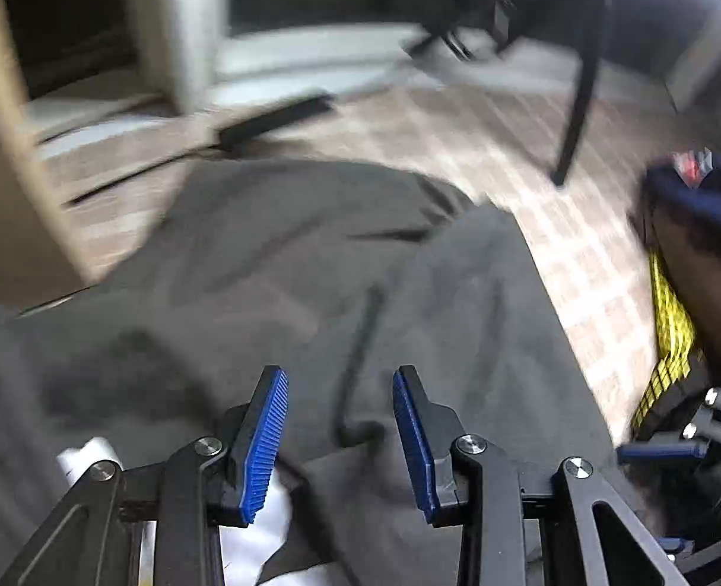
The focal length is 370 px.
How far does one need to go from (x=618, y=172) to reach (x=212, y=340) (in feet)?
1.378

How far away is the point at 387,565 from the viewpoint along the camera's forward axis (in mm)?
136

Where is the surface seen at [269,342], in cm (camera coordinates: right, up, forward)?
(-4.5, -2.5, 17.7)

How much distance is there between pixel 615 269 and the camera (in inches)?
10.02

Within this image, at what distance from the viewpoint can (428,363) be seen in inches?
7.49

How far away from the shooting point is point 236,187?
0.669 feet

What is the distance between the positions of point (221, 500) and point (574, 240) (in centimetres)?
29.2

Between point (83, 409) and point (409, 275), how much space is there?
0.633 ft

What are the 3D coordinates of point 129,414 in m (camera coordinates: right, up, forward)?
(-0.113, -0.062, 0.147)

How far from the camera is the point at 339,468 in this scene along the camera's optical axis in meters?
0.157

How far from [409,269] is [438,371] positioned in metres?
0.059

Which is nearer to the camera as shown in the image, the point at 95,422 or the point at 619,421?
the point at 95,422

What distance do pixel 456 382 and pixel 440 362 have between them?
0.014 metres

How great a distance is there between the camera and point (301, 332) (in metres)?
0.183

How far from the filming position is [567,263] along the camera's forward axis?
0.245 metres

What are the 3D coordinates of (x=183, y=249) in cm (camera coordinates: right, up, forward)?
(-9.8, 2.4, 18.5)

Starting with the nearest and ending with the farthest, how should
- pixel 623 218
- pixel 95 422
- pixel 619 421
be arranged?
pixel 95 422 < pixel 619 421 < pixel 623 218

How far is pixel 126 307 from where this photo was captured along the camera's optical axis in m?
0.161

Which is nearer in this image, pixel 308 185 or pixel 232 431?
pixel 232 431

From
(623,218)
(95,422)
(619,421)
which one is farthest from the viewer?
(623,218)

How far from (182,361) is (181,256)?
0.198 feet

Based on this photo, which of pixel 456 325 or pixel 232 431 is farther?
pixel 456 325

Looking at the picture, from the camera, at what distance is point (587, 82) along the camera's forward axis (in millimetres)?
228
